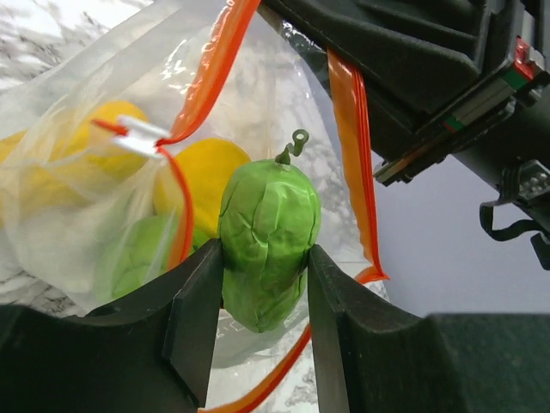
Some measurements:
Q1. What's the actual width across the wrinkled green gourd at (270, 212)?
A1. 4.1 cm.

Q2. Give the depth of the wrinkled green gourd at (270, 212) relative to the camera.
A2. 12.4 cm.

